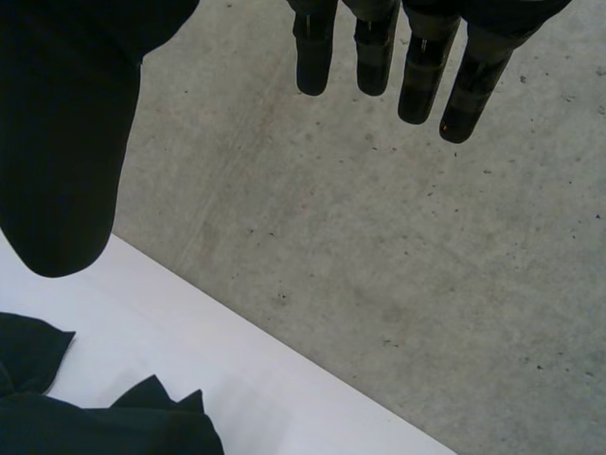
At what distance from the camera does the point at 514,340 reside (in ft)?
2.061

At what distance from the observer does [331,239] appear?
671mm

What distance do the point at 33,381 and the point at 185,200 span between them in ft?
1.315

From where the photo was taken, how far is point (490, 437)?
652 mm

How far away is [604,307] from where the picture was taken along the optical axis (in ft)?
1.957

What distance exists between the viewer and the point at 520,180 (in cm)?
60.2

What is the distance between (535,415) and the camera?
0.634m

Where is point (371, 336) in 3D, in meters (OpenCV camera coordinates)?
(0.130, 0.204, 0.674)

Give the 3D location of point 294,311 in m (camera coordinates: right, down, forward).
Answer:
(-0.009, 0.162, 0.698)

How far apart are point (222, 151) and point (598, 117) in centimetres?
61.9

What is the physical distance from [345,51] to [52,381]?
0.625 metres

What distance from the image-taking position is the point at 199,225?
2.356 feet

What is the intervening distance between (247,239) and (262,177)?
0.389ft

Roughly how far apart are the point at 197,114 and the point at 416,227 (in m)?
0.449

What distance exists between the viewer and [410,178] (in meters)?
0.636

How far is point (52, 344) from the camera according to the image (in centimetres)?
41.6

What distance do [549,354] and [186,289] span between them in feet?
2.117

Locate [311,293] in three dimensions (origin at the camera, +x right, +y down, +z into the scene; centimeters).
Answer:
(2.1, 12.7, 68.8)
